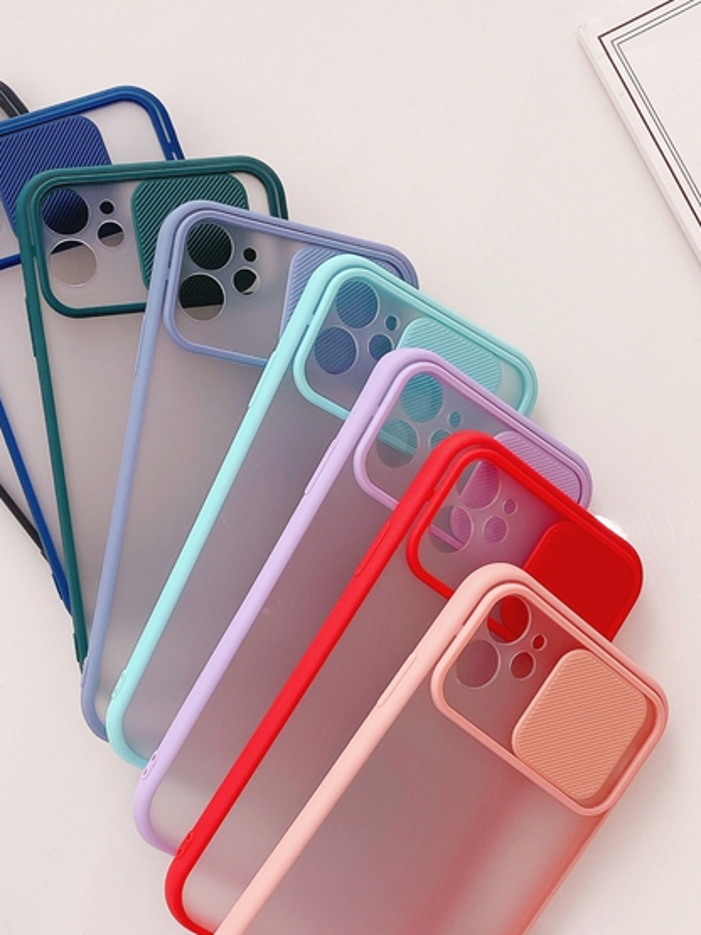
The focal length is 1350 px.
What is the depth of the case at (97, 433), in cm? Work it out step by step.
Opposite edges: (278, 178), (74, 634)
True size ≈ 14.5 cm
Size in pixels = sqrt((278 - 74)^2 + (634 - 178)^2) = 500 px
Distance = focal length * true size / size in pixels = 1350 * 14.5 / 500 = 39.1 cm
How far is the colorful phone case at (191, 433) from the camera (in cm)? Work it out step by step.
Opposite edges: (401, 252), (82, 715)
True size ≈ 16.1 cm
Size in pixels = sqrt((401 - 82)^2 + (715 - 252)^2) = 562 px
Distance = focal length * true size / size in pixels = 1350 * 16.1 / 562 = 38.7 cm
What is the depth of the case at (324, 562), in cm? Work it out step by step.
Opposite edges: (134, 824), (574, 454)
True size ≈ 16.2 cm
Size in pixels = sqrt((574 - 134)^2 + (824 - 454)^2) = 575 px
Distance = focal length * true size / size in pixels = 1350 * 16.2 / 575 = 38.0 cm
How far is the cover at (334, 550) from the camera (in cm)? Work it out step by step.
Opposite edges: (134, 822), (576, 454)
True size ≈ 16.2 cm
Size in pixels = sqrt((576 - 134)^2 + (822 - 454)^2) = 575 px
Distance = focal length * true size / size in pixels = 1350 * 16.2 / 575 = 38.0 cm
